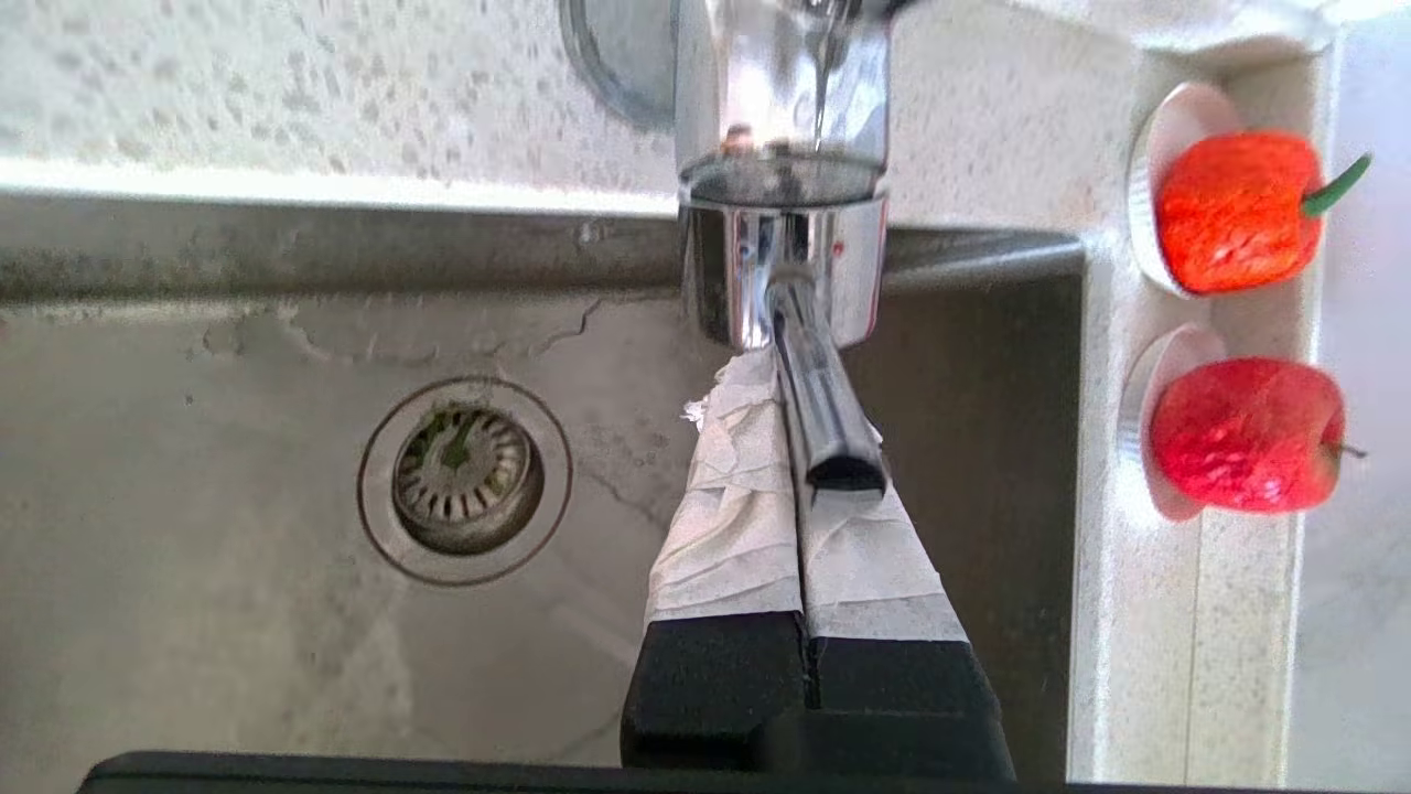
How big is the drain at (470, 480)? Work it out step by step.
Physical span ≈ 11.6 cm
Opposite edges: (359, 480), (569, 480)
Span in pixels = 569 - 359 = 210 px
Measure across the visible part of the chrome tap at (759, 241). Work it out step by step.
Physical span ≈ 4.3 cm
Opposite edges: (682, 238), (882, 247)
Span in pixels = sqrt((882 - 682)^2 + (247 - 238)^2) = 200 px
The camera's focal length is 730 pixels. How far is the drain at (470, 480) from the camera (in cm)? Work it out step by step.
Distance from the camera = focal length * physical span / span in pixels = 730 * 11.6 / 210 = 40.3 cm
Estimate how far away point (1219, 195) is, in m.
0.336
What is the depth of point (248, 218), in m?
0.187
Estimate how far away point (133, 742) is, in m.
0.329
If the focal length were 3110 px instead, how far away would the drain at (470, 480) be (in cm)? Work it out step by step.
Distance from the camera = focal length * physical span / span in pixels = 3110 * 11.6 / 210 = 171.8 cm
